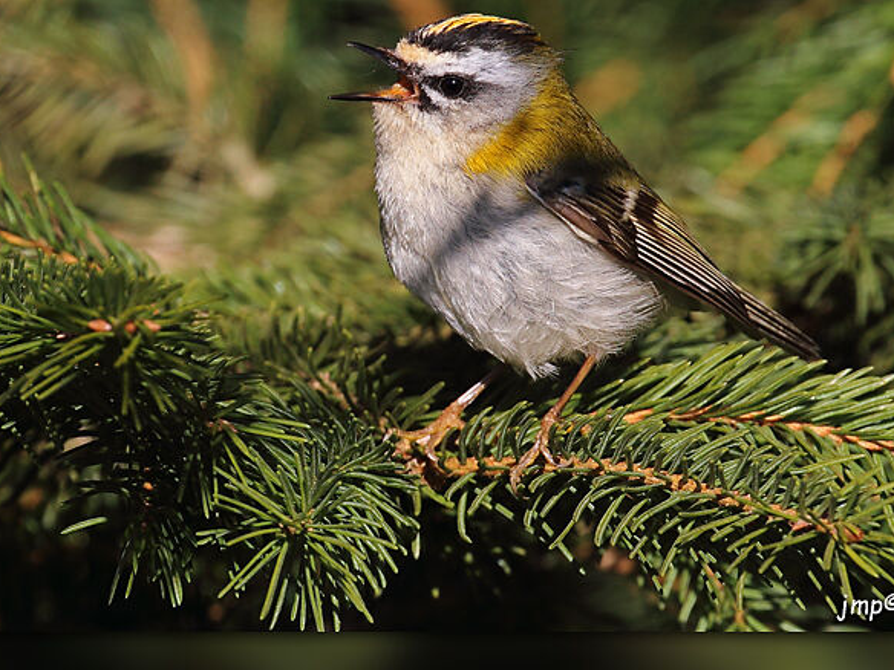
Measured from the camera, the bird at column 527, row 216 is 25.8 cm away.
The distance between the lens and the brown twig at column 645, row 478 is 22.0 cm.
From the look of it, pixel column 859, row 228 is 26.6 cm from the camera.
